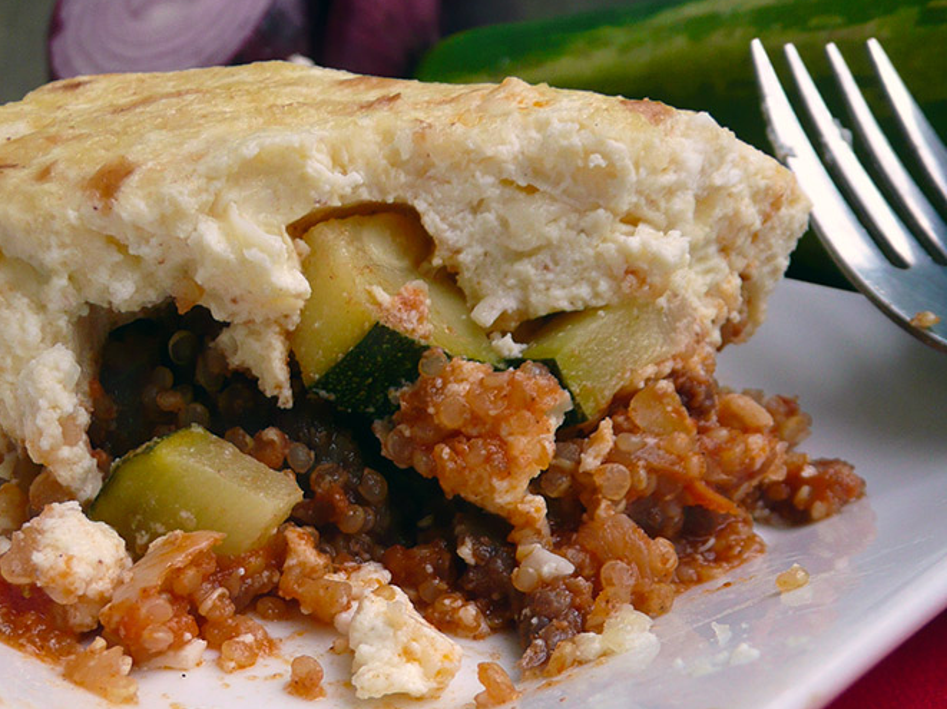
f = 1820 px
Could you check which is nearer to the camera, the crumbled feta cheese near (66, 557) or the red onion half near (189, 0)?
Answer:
crumbled feta cheese
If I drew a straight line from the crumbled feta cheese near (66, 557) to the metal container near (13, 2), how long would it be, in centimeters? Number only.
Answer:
30.0
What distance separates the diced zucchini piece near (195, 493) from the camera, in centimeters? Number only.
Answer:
22.5
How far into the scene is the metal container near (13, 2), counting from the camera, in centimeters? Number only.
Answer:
46.9
